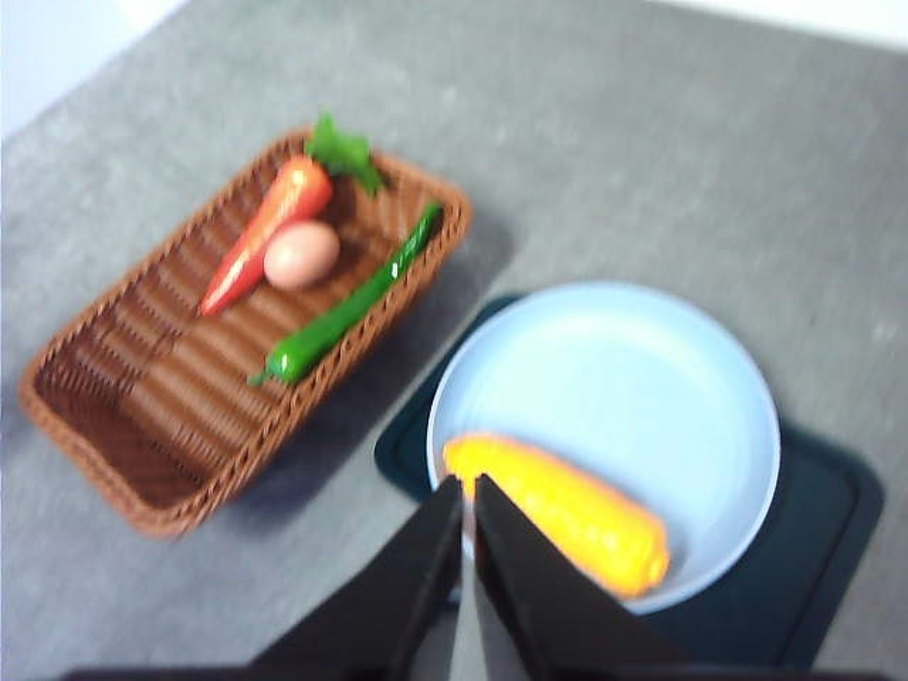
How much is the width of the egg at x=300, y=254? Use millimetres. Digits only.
60
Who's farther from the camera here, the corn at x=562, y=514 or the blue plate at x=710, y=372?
blue plate
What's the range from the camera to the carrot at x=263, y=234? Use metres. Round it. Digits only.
0.49
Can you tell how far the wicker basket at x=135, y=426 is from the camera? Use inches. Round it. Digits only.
18
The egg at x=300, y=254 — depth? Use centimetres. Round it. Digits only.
47
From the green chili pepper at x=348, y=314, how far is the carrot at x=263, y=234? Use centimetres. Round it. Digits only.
10
